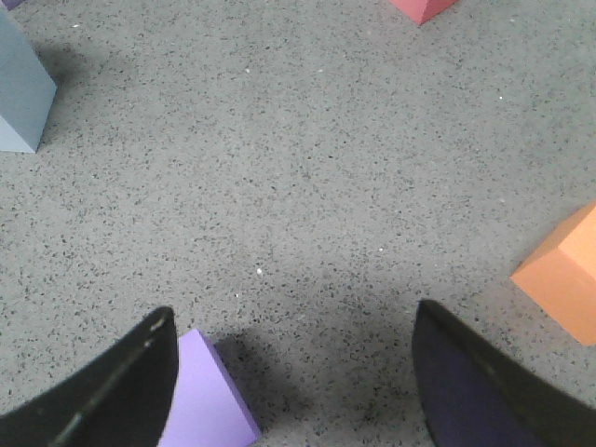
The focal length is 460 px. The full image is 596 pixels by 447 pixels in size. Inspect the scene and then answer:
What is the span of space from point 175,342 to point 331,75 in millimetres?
308

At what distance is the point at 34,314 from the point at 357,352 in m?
0.202

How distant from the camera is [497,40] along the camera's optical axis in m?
0.395

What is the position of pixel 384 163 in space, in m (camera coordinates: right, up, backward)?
(0.066, 0.037, -0.342)

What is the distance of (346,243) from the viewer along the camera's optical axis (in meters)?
0.315

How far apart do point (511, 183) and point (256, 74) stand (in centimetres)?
21.3

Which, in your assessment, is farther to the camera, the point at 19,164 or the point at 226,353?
the point at 19,164

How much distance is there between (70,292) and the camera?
29.5cm

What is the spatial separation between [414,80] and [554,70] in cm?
11.9

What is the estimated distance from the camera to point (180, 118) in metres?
0.352

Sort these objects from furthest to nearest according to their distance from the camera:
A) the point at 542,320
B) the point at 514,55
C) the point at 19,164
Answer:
the point at 514,55, the point at 19,164, the point at 542,320

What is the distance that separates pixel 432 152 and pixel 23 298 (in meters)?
0.298

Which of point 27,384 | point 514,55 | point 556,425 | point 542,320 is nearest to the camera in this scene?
point 556,425

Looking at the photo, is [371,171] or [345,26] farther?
[345,26]

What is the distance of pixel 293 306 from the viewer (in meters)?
0.296

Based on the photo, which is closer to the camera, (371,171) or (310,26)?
(371,171)

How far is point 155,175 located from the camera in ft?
1.087

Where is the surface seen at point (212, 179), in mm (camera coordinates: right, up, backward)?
(-60, 24, -332)

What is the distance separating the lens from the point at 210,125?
1.151 ft

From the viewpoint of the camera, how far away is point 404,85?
1.222 feet

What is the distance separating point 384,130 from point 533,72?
0.464 ft

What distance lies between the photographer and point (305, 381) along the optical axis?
278 millimetres

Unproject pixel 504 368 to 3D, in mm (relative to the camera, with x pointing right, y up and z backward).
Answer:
(37, -28, -82)
